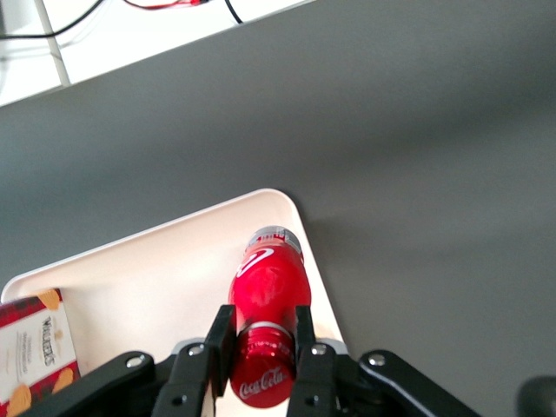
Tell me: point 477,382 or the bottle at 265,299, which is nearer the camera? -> the bottle at 265,299
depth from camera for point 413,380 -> approximately 0.091 m
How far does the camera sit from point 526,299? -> approximately 0.372 m
